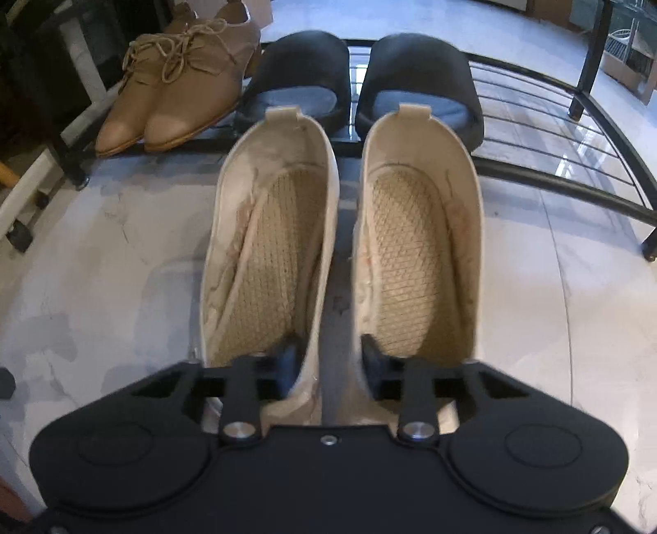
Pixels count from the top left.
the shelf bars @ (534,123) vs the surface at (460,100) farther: the shelf bars @ (534,123)
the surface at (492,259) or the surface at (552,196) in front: the surface at (492,259)
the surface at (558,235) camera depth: 8.9 inches
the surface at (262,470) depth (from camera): 1.8 inches
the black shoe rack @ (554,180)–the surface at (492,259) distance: 3.4 inches
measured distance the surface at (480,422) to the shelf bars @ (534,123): 18.0 inches
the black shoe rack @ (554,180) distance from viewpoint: 7.5 inches
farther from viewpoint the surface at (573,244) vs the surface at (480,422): the surface at (573,244)
